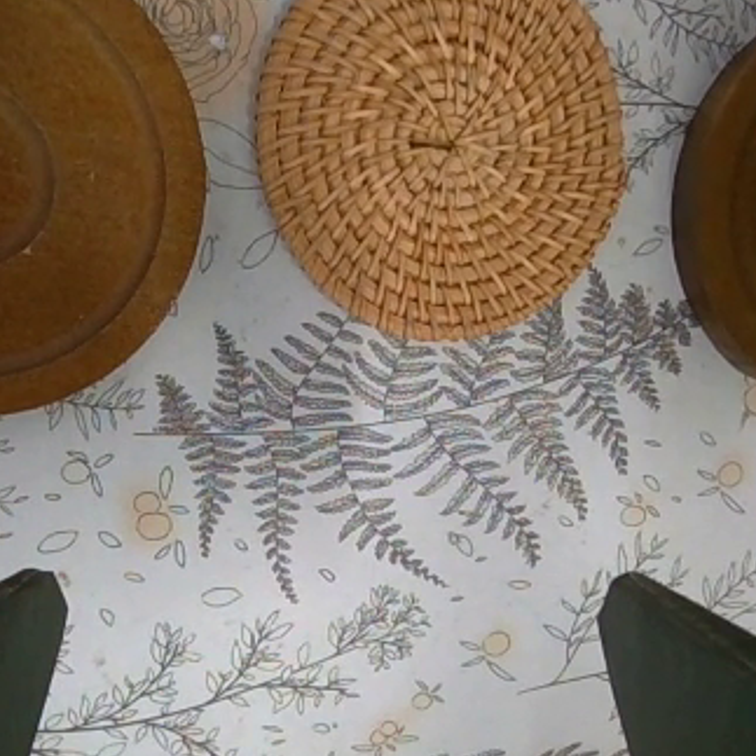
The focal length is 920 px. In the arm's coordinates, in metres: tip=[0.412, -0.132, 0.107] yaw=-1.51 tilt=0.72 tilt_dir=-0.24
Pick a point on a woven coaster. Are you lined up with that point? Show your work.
Woven coaster: at (443, 167)
Where the gripper would land if it went straight down: (244, 481)
Gap right in the image ~ 0.050 m
Gap up in the image ~ 0.080 m
Image right, in the arm's axes = (cos(yaw), sin(yaw)) = (cos(-1.51), sin(-1.51)) = (0.061, -0.998)
Image up, in the arm's axes = (-sin(yaw), cos(yaw)) = (0.998, 0.061)
Move = gap right * image right + gap up * image up = 0.050 * (0.061, -0.998) + 0.080 * (0.998, 0.061) = (0.083, -0.045) m
New position = tip + move = (0.412, -0.132) + (0.083, -0.045) = (0.495, -0.177) m
Distance to move = sqrt(0.083**2 + (-0.045)**2) = 0.094 m
Lined up (within 0.02 m)? 0.094 >= 0.02, so no
